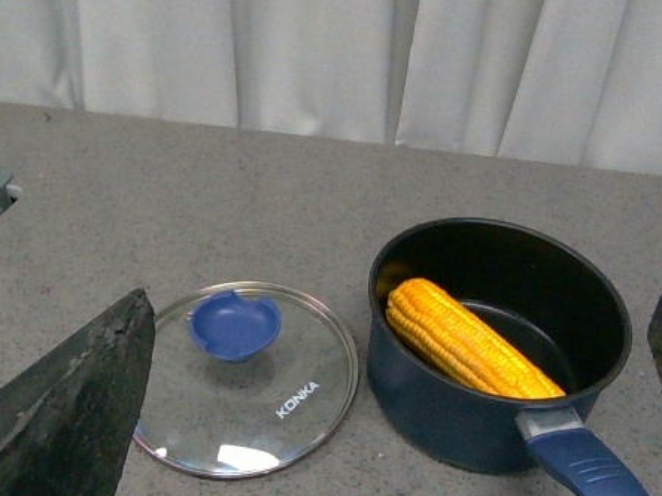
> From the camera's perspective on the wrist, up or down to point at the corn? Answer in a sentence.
Go down to aim at the corn.
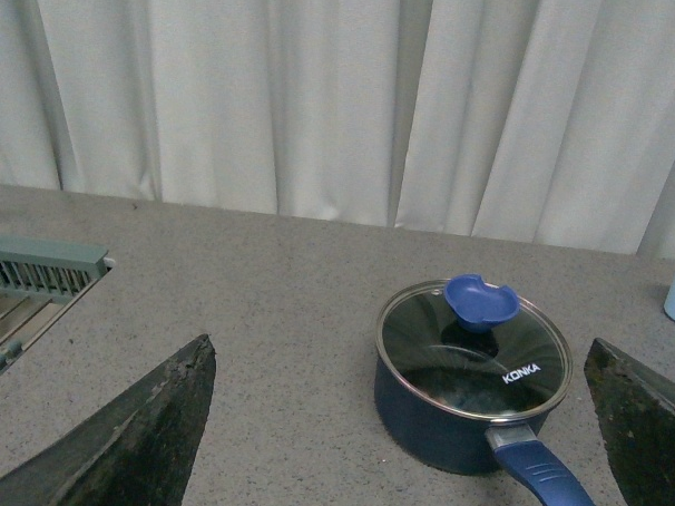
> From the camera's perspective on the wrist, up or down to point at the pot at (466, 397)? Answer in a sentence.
Go down to aim at the pot.
